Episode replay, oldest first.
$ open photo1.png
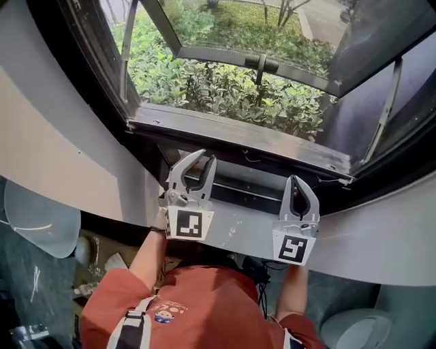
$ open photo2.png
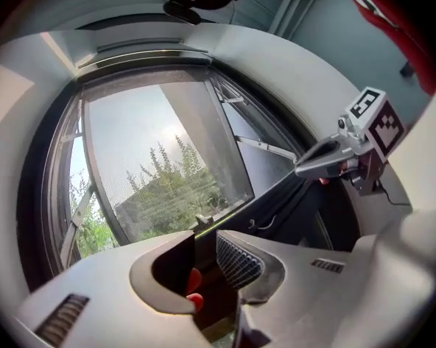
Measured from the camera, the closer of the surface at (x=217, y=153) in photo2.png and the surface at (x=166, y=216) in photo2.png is the surface at (x=166, y=216) in photo2.png.
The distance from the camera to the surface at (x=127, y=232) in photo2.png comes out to 340 millimeters.
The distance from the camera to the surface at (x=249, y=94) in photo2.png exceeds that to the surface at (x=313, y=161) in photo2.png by 249 millimeters.
